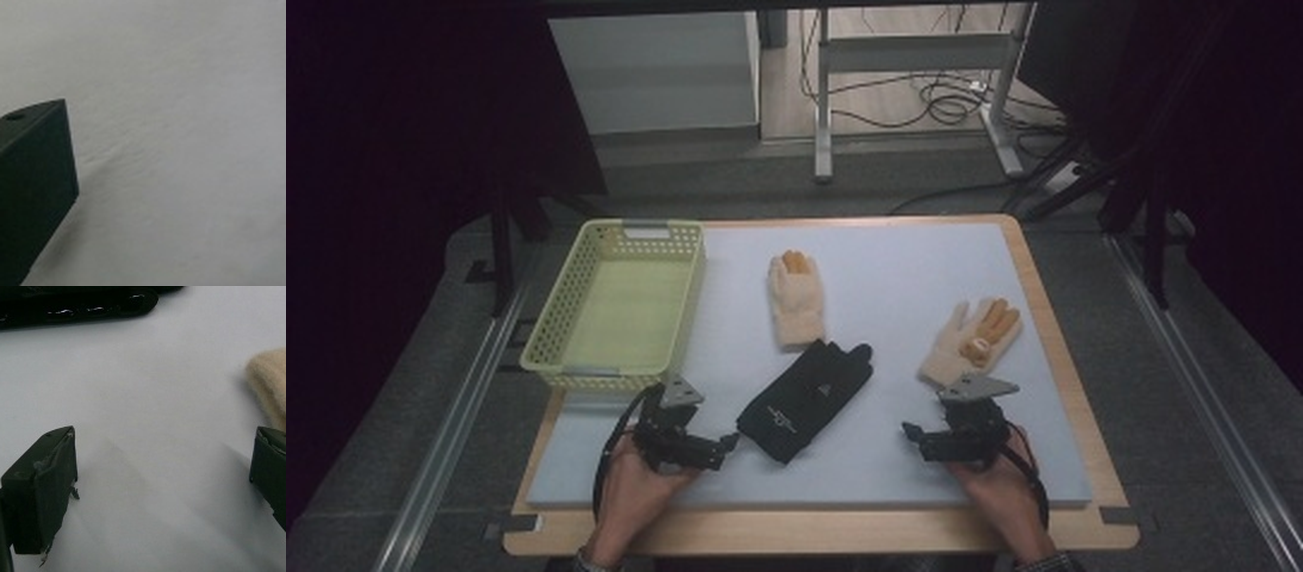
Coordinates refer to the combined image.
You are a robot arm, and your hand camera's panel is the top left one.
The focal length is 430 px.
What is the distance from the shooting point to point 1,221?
0.073 metres

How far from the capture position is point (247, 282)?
3.85 inches

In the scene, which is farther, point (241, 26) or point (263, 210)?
point (241, 26)

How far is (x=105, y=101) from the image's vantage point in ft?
0.401

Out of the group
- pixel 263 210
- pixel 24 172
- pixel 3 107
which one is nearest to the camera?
pixel 24 172

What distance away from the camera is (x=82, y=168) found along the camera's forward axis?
0.116 meters

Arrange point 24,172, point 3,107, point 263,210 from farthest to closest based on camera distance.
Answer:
point 3,107 → point 263,210 → point 24,172

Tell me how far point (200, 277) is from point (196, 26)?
0.237ft

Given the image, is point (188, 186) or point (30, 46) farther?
point (30, 46)

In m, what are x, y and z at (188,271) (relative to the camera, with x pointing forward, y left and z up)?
(0.101, -0.011, -0.030)

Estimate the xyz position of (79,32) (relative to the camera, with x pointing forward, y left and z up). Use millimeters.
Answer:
(133, 18, 33)

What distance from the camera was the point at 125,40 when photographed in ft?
0.425

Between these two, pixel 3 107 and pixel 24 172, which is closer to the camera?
pixel 24 172

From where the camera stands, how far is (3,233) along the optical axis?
0.074 metres

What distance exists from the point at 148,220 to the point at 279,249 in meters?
0.033

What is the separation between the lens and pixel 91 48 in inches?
5.11

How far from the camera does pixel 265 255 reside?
0.100 m

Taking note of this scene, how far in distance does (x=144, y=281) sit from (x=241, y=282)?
0.073ft

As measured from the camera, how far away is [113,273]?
0.341 ft

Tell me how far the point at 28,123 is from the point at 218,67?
59mm

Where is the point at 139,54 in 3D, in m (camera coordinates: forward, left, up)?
(0.127, 0.001, 0.026)

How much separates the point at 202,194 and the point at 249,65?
0.040 metres

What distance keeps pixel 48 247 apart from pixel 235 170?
0.159ft
